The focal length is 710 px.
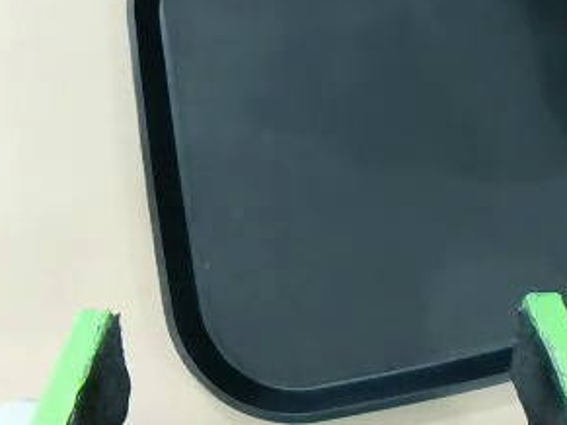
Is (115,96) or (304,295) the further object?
(115,96)

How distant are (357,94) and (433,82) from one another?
3.8 centimetres

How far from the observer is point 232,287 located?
32.9 centimetres

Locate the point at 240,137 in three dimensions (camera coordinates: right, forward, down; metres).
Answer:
(-0.021, 0.339, -0.036)

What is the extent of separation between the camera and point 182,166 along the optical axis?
0.341 meters

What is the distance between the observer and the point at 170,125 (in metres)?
0.344

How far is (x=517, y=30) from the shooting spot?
0.330 meters

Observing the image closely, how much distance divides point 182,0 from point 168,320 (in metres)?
0.164

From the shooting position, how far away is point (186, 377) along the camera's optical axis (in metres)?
0.329

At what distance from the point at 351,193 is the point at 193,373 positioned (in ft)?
0.361

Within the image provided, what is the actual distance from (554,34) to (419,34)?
0.069 metres

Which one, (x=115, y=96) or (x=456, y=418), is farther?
(x=115, y=96)

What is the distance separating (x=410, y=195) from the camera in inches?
12.78

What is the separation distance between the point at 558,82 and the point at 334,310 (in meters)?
0.155

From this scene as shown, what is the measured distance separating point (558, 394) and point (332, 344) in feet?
0.694

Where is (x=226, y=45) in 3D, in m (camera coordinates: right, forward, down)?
(-0.029, 0.348, -0.083)

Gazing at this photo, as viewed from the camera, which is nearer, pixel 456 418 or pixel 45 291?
pixel 456 418

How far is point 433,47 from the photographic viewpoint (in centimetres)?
33.5

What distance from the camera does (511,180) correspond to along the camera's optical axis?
320 millimetres

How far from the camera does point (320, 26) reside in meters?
0.344

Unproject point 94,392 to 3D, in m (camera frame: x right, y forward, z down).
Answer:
(-0.035, 0.125, 0.034)
